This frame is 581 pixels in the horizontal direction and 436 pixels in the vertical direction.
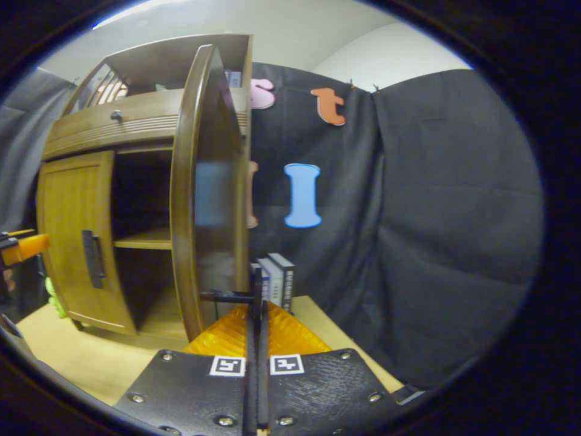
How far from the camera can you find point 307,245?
2.977 feet

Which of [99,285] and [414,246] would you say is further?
[414,246]

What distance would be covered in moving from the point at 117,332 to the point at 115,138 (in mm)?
646

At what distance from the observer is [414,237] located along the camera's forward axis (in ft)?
2.59

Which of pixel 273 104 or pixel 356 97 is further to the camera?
pixel 356 97

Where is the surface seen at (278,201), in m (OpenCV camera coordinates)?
(-0.051, -0.083, 0.854)

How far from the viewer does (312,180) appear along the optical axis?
0.89 metres

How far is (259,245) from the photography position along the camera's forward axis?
2.757 feet

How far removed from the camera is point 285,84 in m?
0.80

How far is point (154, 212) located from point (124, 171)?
22.7 cm

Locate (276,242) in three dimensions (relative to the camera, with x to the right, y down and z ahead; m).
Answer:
(-0.060, 0.125, 0.866)

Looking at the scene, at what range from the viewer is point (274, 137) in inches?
32.02

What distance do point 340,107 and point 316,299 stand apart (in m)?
1.21

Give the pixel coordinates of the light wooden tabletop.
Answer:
(98, 357)

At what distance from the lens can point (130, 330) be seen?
296mm

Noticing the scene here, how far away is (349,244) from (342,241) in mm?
46

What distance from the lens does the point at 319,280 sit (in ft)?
3.08

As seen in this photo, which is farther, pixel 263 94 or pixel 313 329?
pixel 263 94
